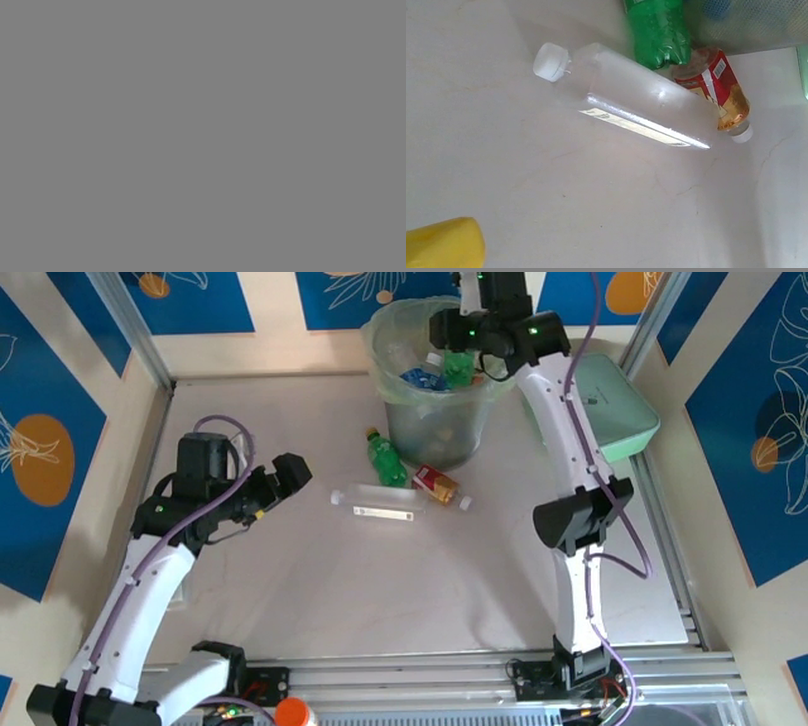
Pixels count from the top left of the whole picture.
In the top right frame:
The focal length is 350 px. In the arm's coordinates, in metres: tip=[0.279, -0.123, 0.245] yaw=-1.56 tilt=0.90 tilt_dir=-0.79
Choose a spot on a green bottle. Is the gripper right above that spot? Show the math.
Green bottle: pixel (652, 11)
Spot straight below the gripper: (456, 183)
Offset right in the picture ~ 0.160 m
Offset up in the picture ~ 0.162 m
Picture right, in the arm's axes = (cos(yaw), sin(yaw)) = (cos(-1.56), sin(-1.56)) = (0.011, -1.000)
Picture up, in the arm's axes = (-sin(yaw), cos(yaw)) = (1.000, 0.011)
Move = offset right * picture right + offset up * picture up = 0.160 * (0.011, -1.000) + 0.162 * (1.000, 0.011) = (0.164, -0.158) m
Goal = tip + move = (0.279, -0.123) + (0.164, -0.158) = (0.443, -0.281) m
Distance to move = sqrt(0.164**2 + (-0.158)**2) = 0.228 m
Lined up (within 0.02 m)? 0.228 >= 0.02, so no
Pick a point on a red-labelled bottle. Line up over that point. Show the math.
Red-labelled bottle: pixel (722, 84)
Spot straight below the gripper: (456, 183)
Offset right in the picture ~ 0.256 m
Offset up in the picture ~ 0.097 m
Picture right, in the arm's axes = (cos(yaw), sin(yaw)) = (cos(-1.56), sin(-1.56)) = (0.011, -1.000)
Picture up, in the arm's axes = (-sin(yaw), cos(yaw)) = (1.000, 0.011)
Move = offset right * picture right + offset up * picture up = 0.256 * (0.011, -1.000) + 0.097 * (1.000, 0.011) = (0.100, -0.255) m
Goal = tip + move = (0.279, -0.123) + (0.100, -0.255) = (0.379, -0.378) m
Distance to move = sqrt(0.100**2 + (-0.255)**2) = 0.274 m
Lined up before moving (within 0.02 m)? 0.274 >= 0.02, so no
